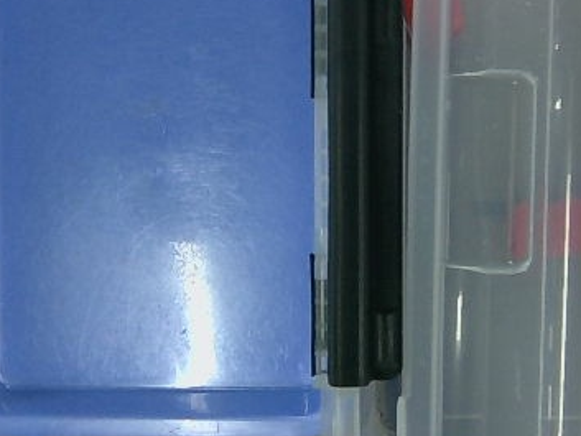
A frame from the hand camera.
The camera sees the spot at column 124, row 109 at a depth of 0.50 m.
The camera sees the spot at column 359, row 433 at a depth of 0.33 m.
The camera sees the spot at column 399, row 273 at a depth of 0.33 m.
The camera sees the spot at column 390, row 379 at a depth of 0.33 m.
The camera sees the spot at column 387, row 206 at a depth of 0.33 m.
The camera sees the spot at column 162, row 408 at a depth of 0.50 m.
